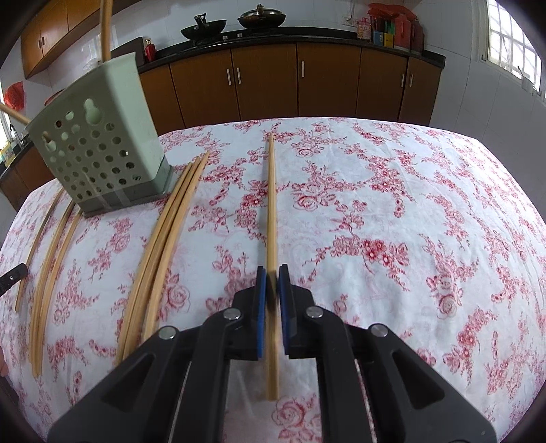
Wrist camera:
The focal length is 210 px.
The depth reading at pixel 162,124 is 115 cm.
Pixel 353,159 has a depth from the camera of 21 cm.
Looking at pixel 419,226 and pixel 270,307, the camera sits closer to pixel 270,307.
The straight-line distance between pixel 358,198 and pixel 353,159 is 6 cm.
